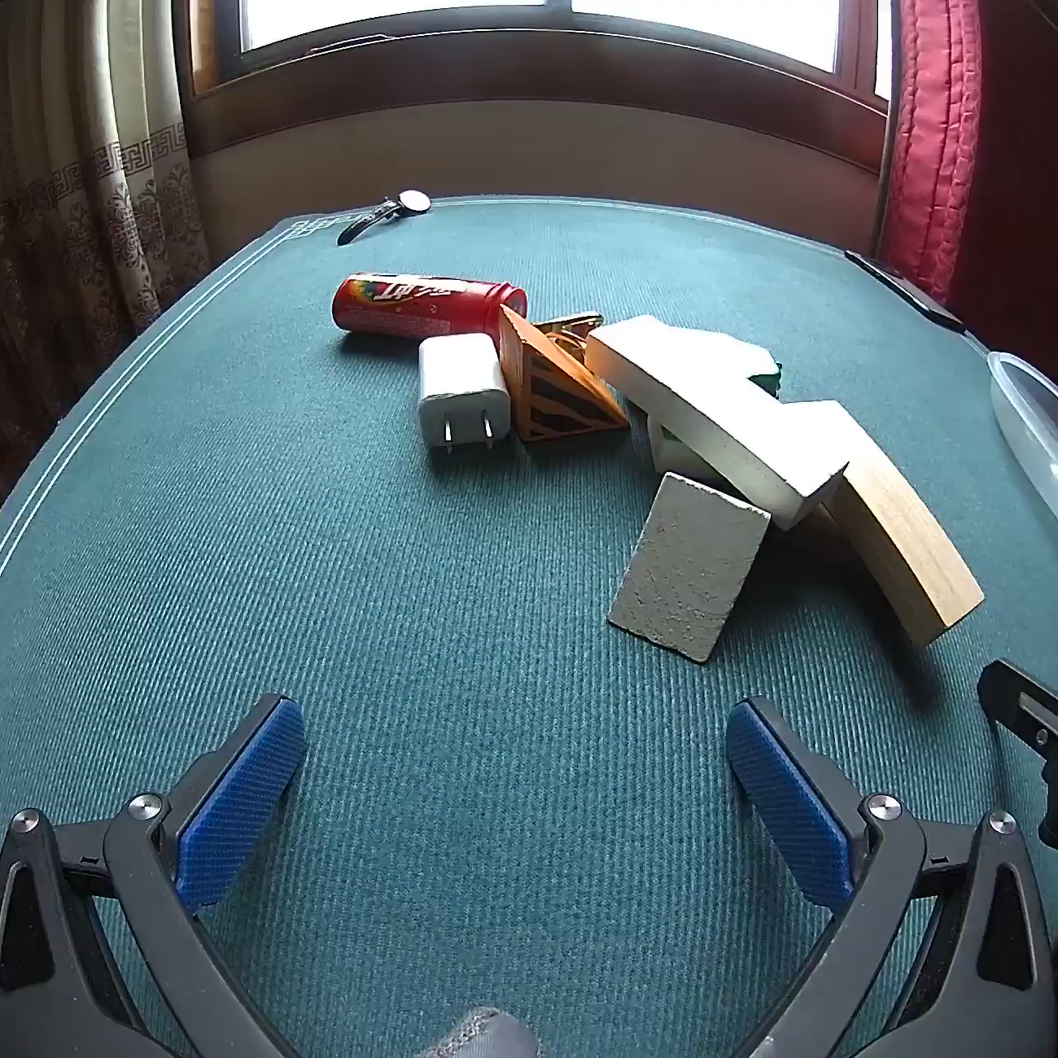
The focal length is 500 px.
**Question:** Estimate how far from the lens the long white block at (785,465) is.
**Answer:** around 11.7cm

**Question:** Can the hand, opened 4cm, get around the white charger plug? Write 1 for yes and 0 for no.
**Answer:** 1

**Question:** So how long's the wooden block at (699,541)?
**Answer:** around 4.1cm

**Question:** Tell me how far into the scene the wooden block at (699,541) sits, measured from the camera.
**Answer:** around 11.9cm

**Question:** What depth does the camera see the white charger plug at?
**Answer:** around 15.6cm

